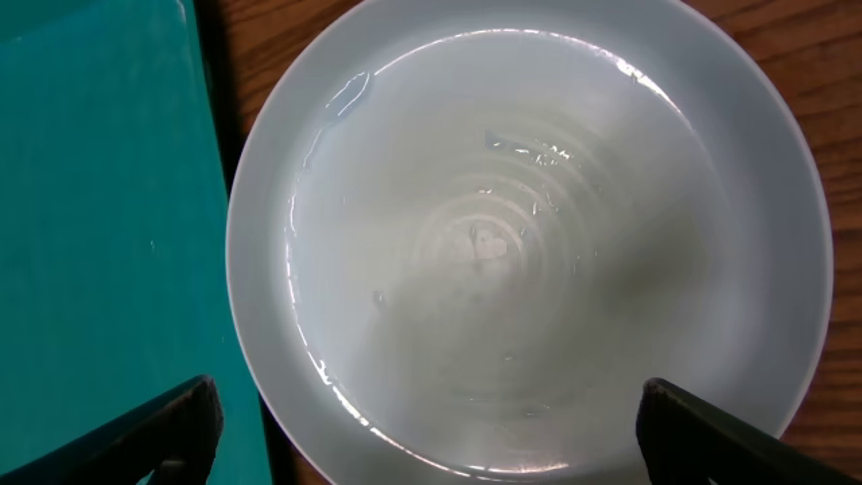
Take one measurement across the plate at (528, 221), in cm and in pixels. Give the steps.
Physical span ~ 19.0 cm
Opposite edges: (228, 241), (830, 241)
Span in the image = 830 - 228 = 602 px
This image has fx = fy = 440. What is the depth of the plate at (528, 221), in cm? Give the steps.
Distance = focal length * physical span / span in the image = 440 * 19.0 / 602 = 13.9 cm
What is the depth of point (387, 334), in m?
0.170
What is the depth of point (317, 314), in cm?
17.6
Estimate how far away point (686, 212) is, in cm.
13.8
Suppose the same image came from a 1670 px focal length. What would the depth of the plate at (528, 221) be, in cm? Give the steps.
Distance = focal length * physical span / span in the image = 1670 * 19.0 / 602 = 52.7 cm
